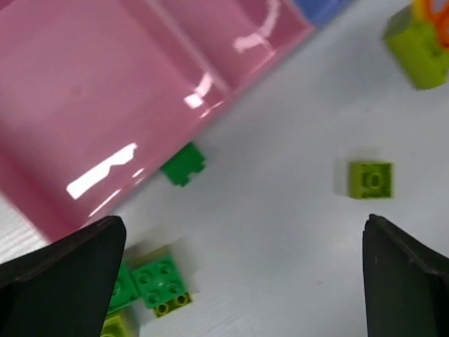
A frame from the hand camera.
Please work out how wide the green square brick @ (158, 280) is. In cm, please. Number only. 3.1
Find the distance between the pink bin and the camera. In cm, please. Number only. 30.3
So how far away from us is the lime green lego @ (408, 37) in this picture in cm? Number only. 18.4
